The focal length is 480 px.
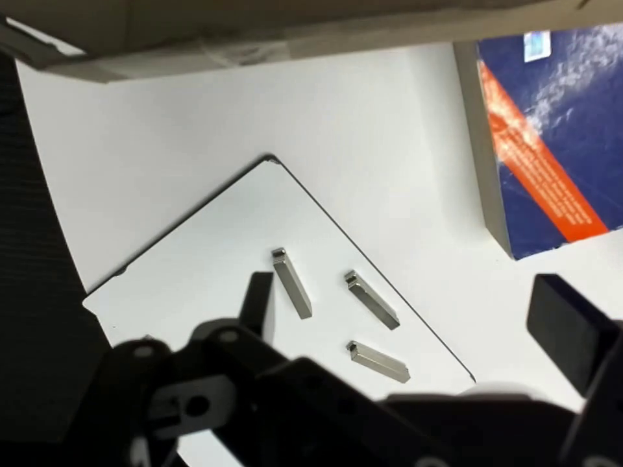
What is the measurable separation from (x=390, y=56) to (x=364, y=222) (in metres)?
0.12

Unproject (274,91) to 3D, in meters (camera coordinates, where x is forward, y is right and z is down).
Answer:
(0.300, -0.024, -0.089)

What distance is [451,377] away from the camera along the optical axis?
17.56 inches

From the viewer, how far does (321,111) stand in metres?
0.31

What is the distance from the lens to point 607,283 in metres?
0.40

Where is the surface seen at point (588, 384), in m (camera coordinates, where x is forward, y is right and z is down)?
(0.128, 0.075, 0.041)

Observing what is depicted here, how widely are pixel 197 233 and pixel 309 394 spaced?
27.6 centimetres

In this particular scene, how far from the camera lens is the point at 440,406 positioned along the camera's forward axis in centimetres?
9.4

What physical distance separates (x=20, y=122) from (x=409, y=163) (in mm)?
1054

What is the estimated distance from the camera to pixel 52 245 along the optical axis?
1254mm

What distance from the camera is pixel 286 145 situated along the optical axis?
319mm

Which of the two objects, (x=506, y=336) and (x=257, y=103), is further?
(x=506, y=336)

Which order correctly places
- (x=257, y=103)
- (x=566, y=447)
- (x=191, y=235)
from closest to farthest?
(x=566, y=447) → (x=257, y=103) → (x=191, y=235)

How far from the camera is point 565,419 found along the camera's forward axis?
9.0 cm

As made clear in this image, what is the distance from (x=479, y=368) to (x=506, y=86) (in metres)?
0.28

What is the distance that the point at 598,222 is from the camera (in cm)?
31.7

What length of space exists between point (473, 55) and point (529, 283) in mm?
209

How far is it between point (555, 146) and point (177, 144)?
0.780ft

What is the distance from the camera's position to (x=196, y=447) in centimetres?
47.9

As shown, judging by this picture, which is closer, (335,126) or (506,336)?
(335,126)

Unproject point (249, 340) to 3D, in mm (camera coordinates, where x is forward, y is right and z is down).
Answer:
(113, -15, 25)

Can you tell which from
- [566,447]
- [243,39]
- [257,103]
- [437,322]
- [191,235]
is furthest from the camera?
[437,322]

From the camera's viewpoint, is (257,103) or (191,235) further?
(191,235)
